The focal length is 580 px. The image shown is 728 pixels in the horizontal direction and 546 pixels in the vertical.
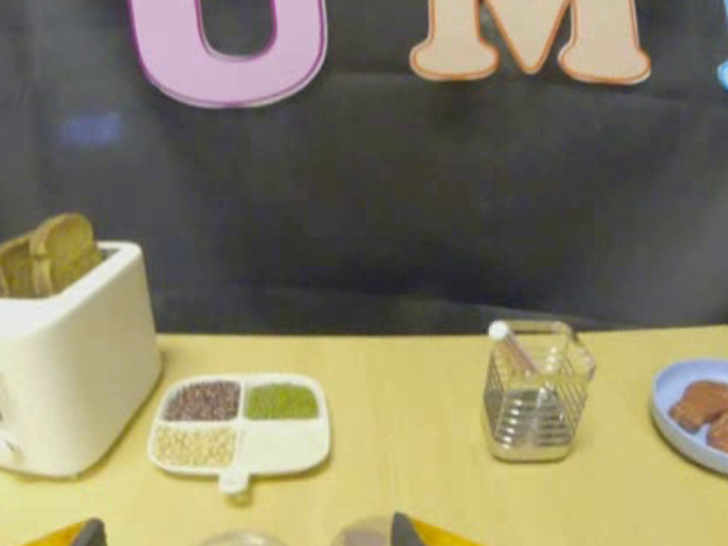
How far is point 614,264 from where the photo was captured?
2.604 ft

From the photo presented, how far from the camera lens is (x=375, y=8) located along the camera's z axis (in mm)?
656

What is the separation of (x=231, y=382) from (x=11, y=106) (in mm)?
517

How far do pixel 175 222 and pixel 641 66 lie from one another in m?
0.68

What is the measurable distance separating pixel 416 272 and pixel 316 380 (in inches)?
11.86

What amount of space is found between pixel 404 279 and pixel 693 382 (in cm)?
40.1

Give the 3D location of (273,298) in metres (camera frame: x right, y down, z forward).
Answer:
(-0.120, 0.039, 0.777)

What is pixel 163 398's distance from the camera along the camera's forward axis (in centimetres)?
48.4

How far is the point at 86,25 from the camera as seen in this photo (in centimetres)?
62.3

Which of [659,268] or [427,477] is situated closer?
[427,477]

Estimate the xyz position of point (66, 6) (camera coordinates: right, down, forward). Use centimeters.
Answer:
(-36.1, -40.3, 60.9)

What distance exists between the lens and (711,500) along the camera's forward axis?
0.39 meters

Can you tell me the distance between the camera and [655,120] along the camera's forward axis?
2.389ft

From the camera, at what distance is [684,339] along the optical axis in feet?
2.30

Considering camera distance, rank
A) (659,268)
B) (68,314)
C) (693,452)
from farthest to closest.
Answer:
(659,268) > (693,452) > (68,314)

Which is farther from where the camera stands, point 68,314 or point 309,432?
point 309,432

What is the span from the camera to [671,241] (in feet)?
2.58

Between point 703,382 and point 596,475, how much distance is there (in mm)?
220

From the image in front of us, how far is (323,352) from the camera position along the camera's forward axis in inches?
24.25

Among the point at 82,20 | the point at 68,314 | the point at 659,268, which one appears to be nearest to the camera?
the point at 68,314

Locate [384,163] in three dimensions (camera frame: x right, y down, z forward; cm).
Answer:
(2.9, -15.8, 72.8)

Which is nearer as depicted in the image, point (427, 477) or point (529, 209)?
point (427, 477)

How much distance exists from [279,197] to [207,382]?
0.32 meters
